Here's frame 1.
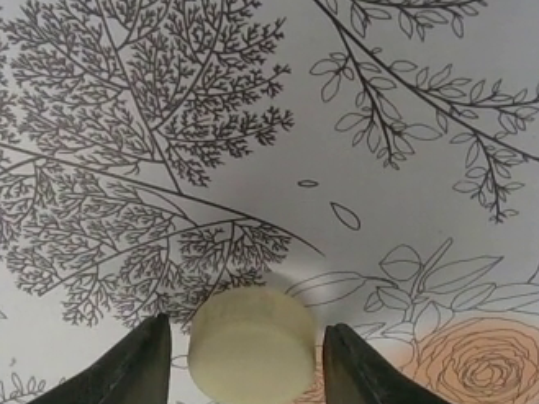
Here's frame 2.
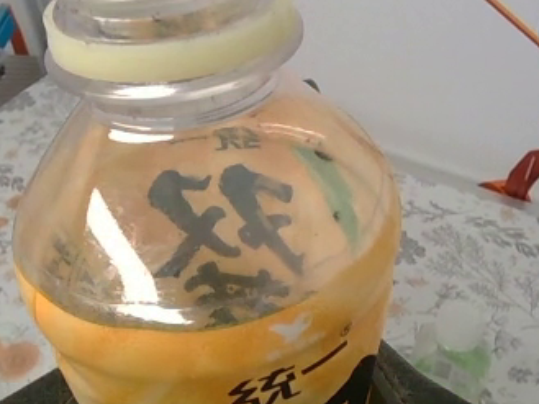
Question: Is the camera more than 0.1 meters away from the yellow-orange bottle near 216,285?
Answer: no

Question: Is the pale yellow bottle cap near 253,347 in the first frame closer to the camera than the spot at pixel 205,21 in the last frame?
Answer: no

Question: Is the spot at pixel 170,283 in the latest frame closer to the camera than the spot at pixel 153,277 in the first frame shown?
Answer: yes

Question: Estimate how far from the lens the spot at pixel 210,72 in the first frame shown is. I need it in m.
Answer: 0.121

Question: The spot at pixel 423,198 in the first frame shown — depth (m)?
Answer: 0.134

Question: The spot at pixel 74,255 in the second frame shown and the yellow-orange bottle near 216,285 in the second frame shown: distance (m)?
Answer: 0.019

